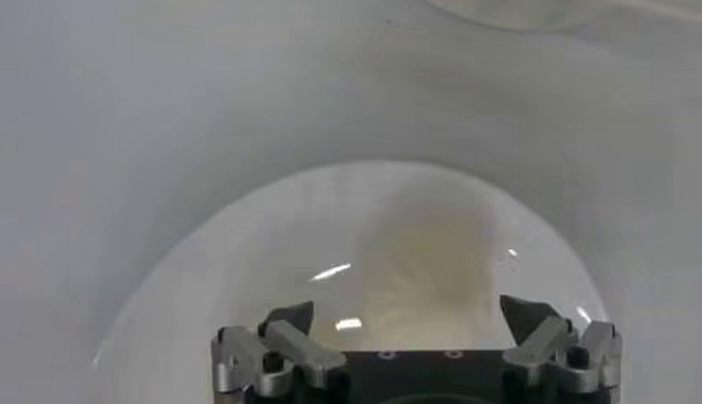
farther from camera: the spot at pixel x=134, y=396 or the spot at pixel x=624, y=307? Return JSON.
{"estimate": "spot at pixel x=624, y=307"}

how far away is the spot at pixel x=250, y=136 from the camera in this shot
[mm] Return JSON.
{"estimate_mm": 269}

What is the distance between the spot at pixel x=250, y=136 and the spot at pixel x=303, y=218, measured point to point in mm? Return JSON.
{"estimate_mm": 56}

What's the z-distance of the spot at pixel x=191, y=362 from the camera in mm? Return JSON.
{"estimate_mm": 258}

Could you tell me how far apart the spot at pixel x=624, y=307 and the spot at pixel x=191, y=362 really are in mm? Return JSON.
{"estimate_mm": 285}

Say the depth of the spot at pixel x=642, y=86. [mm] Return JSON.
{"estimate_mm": 314}

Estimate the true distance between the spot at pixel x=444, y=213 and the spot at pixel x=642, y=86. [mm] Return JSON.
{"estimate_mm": 179}

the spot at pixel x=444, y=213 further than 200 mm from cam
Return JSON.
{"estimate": true}

